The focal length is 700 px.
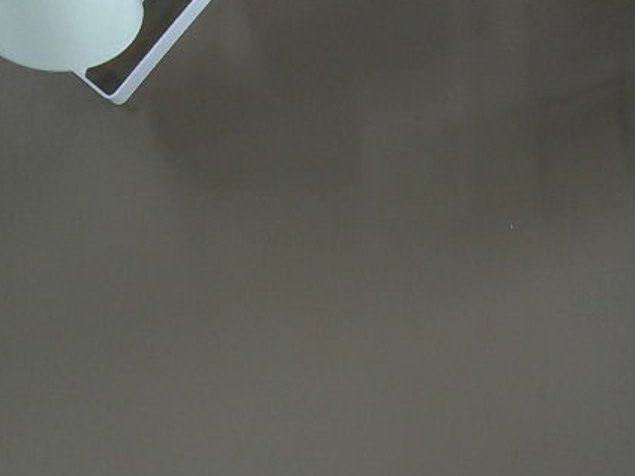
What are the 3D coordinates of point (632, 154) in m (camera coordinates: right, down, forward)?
(0.182, -0.048, 0.392)

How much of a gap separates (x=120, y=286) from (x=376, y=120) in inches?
7.02

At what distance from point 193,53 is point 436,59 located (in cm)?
14.3

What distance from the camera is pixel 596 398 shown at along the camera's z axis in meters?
0.381

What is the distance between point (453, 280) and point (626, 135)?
13.1 cm

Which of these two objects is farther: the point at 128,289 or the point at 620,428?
the point at 128,289

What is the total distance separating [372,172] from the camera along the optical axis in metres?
0.407

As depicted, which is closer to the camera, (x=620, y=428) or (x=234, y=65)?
(x=620, y=428)

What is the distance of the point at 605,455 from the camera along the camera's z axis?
37.7 centimetres

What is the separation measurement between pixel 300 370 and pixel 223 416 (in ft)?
0.170

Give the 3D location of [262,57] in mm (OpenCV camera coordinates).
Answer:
(-31, -106, 421)

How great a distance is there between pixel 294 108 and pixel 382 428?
193 mm

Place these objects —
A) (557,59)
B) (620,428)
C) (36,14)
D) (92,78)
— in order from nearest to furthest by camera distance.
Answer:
(36,14)
(620,428)
(557,59)
(92,78)

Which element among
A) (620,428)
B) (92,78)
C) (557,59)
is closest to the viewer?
(620,428)

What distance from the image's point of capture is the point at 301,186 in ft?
1.349

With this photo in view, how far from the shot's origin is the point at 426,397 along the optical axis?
39.1 cm

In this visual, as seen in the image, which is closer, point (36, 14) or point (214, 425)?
point (36, 14)

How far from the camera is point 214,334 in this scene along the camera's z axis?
40.9 centimetres

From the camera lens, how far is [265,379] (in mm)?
403

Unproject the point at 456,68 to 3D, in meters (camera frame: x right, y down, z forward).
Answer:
(0.081, -0.099, 0.408)

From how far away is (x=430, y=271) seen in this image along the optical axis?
0.398m

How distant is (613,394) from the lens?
0.380m

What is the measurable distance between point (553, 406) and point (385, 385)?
0.097 metres
